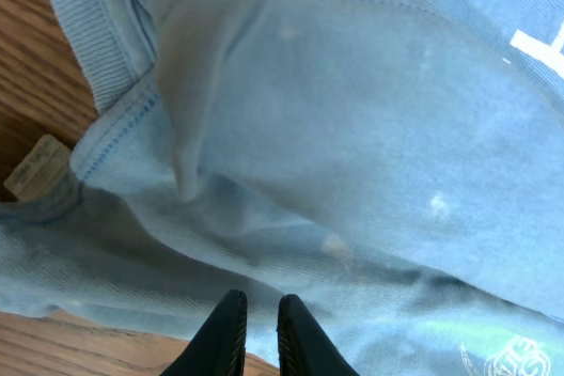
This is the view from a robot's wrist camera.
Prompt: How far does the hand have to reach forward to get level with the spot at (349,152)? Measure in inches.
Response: 1.6

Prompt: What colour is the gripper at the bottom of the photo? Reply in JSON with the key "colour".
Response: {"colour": "black"}

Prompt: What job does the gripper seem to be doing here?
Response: Handling or folding clothing

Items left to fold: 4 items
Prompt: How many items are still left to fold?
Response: 4 items

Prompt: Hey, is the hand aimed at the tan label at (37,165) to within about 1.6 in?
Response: no

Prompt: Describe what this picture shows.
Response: A light blue garment with a few pale marks lies bunched up on a brown wooden surface, with the dark tips of a gripper in front of it.

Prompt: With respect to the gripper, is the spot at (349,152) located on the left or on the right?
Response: right

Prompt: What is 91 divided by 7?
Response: 13

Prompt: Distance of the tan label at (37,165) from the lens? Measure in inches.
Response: 4.7

